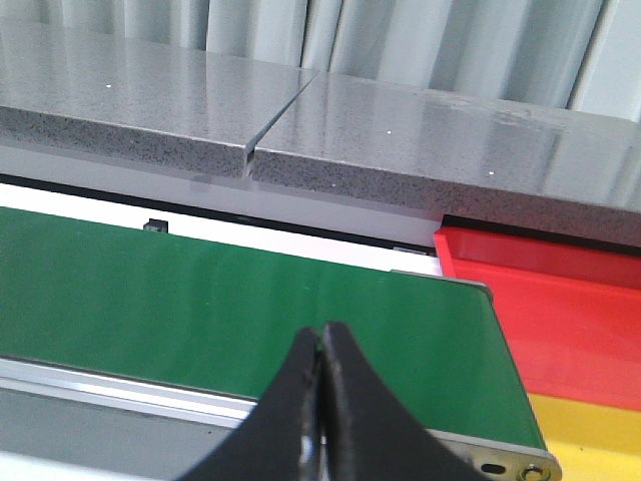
With respect to the fingers, the green conveyor belt is located on the left.
Along where the gripper points, the separation between its tips and the green conveyor belt is 165 mm.
